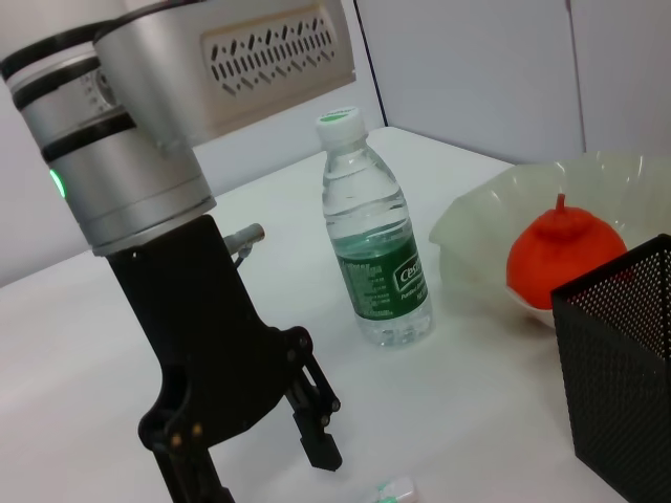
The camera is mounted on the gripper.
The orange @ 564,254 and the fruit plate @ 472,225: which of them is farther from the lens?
The fruit plate

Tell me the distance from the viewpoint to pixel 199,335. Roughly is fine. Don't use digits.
Two hundred seventy millimetres

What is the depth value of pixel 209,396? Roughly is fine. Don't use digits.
Two hundred seventy-four millimetres

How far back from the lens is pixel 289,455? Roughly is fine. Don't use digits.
Four hundred fourteen millimetres

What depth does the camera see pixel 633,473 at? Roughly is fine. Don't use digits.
Three hundred one millimetres

